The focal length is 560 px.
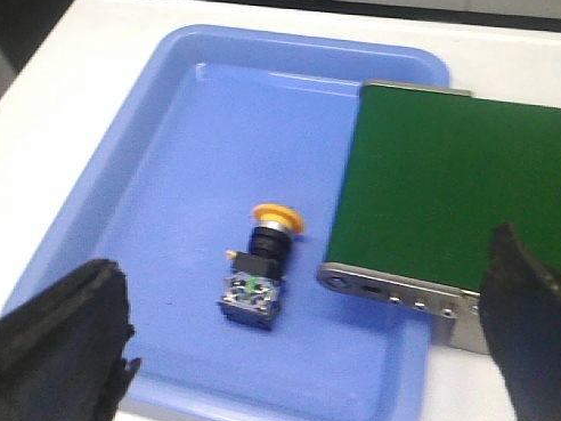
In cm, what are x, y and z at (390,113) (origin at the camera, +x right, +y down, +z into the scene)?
(7.6, -6.7, 37.8)

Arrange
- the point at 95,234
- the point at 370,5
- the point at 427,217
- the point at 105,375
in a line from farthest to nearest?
1. the point at 370,5
2. the point at 95,234
3. the point at 427,217
4. the point at 105,375

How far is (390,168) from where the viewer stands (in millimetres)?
353

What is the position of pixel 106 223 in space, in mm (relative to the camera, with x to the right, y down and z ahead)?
(-128, 9, 423)

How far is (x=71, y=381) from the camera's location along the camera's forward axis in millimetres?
90

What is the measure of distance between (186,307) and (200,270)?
0.089 ft

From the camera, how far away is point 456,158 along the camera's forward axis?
1.159 feet

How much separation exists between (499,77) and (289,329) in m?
0.295

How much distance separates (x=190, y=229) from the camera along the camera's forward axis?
41.6cm

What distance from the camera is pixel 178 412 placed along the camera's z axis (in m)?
0.322

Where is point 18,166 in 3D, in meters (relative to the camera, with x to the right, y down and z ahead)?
(-0.213, -0.037, 0.468)

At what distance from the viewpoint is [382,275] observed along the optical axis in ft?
1.019

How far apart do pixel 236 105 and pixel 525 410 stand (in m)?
0.414

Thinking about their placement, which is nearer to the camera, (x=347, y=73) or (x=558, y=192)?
(x=558, y=192)

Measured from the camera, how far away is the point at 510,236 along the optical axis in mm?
106

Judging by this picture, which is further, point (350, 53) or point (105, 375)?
point (350, 53)

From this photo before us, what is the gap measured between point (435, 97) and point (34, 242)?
0.308 meters

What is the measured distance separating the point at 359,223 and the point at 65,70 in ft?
1.152

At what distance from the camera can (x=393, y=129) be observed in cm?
37.0

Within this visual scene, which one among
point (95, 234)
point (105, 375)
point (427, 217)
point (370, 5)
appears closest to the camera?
point (105, 375)

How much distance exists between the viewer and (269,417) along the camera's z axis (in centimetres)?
31.3

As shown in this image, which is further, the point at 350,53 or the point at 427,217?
the point at 350,53

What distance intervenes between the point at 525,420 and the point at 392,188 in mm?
254
